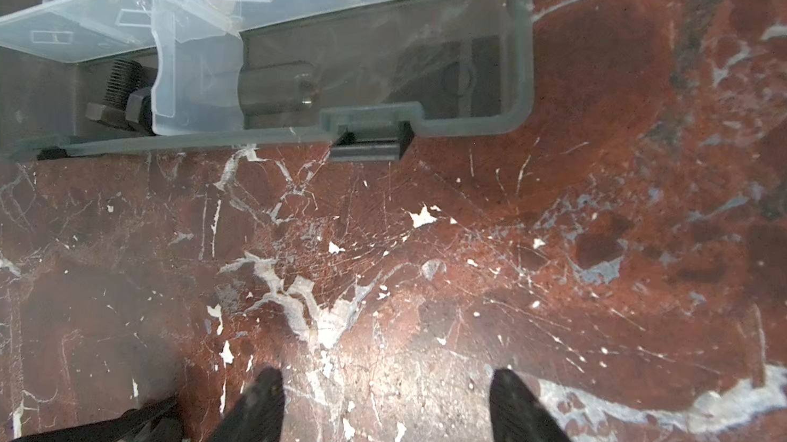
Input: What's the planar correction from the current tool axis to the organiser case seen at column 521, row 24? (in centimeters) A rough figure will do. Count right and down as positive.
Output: 5, -8
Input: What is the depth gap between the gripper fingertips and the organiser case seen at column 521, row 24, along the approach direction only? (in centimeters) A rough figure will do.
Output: 6
